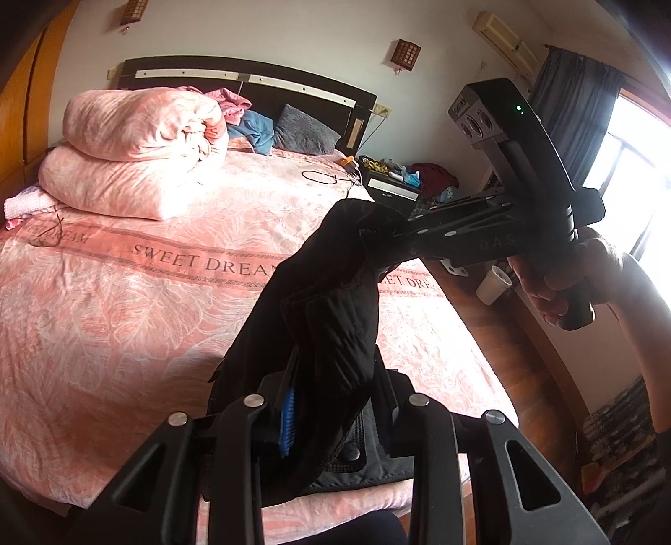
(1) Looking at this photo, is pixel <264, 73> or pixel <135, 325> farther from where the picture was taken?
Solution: Pixel <264, 73>.
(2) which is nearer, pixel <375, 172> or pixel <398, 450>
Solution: Pixel <398, 450>.
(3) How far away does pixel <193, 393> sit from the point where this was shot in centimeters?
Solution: 34.5 centimeters.
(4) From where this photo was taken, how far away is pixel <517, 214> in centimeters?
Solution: 10.8 centimeters.
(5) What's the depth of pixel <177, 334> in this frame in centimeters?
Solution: 40.9 centimeters.
